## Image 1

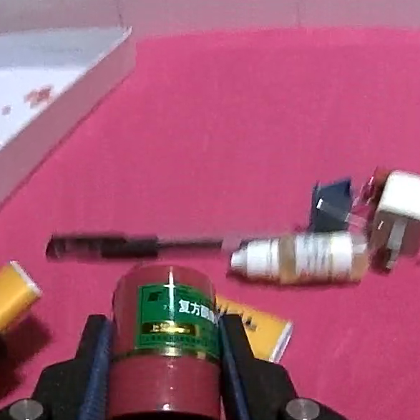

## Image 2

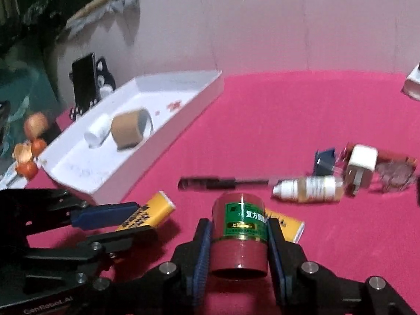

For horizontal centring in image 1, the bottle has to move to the left.
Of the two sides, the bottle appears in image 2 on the right.
